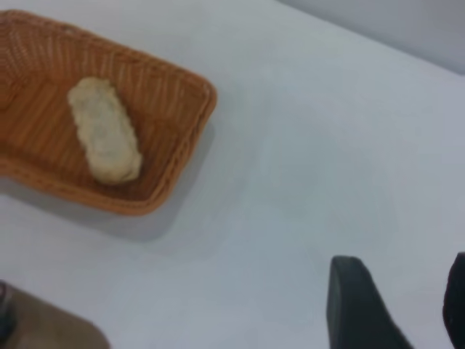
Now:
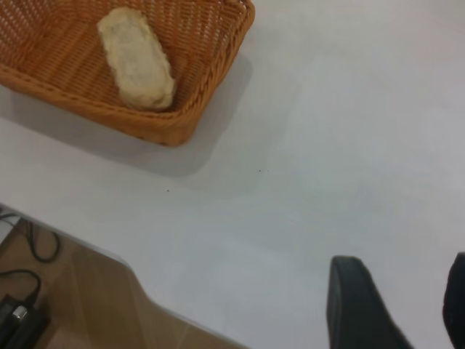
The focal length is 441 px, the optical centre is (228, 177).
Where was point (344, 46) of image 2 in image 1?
[297, 112]
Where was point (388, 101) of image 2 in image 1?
[333, 169]
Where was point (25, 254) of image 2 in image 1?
out of view
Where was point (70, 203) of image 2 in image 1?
[42, 272]
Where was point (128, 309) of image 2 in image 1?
hidden
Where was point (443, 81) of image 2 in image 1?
[382, 150]
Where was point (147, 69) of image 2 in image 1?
[117, 146]
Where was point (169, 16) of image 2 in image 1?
[137, 87]
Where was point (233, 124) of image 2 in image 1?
[195, 190]
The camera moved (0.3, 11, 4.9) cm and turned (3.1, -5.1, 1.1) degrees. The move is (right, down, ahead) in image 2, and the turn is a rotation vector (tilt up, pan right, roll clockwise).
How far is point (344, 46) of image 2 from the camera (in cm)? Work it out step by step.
Match in image 1: (297, 112)
Lens distortion: small
With the camera's turn undone = (297, 112) rotated by (-3.1, 5.1, -1.1) degrees = (336, 134)
Disparity in y = 134 − 46 = 88 px
Pixels from centre = 134 − 177 = -43 px
Depth = (focal length × move down − pixels from centre × move ahead) / disparity = (441 × 11 − (-43) × 4.9) / 88 = (4851 − (-210.7)) / 88 = 5061.7 / 88 = 57.5 cm
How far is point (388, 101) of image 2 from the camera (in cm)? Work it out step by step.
Match in image 1: (333, 169)
Lens distortion: small
With the camera's turn undone = (333, 169) rotated by (-3.1, 5.1, -1.1) degrees = (376, 191)
Disparity in y = 191 − 101 = 90 px
Pixels from centre = 191 − 177 = 14 px
Depth = (focal length × move down − pixels from centre × move ahead) / disparity = (441 × 11 − 14 × 4.9) / 90 = (4851 − 68.6) / 90 = 4782.4 / 90 = 53.1 cm
